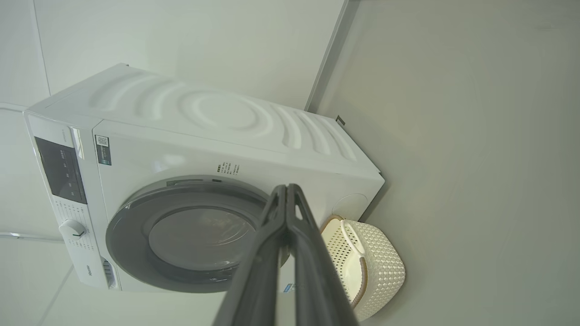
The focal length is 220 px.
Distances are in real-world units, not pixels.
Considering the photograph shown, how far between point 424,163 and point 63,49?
130.9 cm

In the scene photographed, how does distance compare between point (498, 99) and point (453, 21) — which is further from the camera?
point (453, 21)

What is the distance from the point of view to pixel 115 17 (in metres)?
0.81

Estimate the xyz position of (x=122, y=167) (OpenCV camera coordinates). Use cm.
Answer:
(-33.4, 1.1, 44.5)

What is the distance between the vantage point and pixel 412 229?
21.10 inches

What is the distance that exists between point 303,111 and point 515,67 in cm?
59.3

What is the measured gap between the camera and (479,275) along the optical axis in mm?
385

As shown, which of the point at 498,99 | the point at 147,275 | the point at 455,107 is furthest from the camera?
the point at 147,275

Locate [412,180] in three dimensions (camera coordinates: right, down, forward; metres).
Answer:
(0.315, 0.048, 0.566)

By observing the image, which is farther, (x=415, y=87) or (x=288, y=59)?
(x=288, y=59)

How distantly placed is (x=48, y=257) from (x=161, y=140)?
1.38m

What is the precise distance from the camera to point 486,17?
0.46 metres

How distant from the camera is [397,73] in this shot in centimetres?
69.4

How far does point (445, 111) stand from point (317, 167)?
325 mm

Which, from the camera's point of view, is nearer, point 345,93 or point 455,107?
point 455,107

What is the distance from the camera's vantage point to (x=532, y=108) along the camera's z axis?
1.170ft

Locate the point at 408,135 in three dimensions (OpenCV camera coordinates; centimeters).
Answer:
(32.8, -7.4, 60.7)

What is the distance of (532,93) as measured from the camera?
1.180 feet

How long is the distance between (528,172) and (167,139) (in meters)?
0.64

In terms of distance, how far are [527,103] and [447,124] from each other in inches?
5.87

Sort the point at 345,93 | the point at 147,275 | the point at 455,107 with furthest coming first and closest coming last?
the point at 345,93 → the point at 147,275 → the point at 455,107

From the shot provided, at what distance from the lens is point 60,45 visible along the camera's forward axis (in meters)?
0.81

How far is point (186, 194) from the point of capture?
479 mm
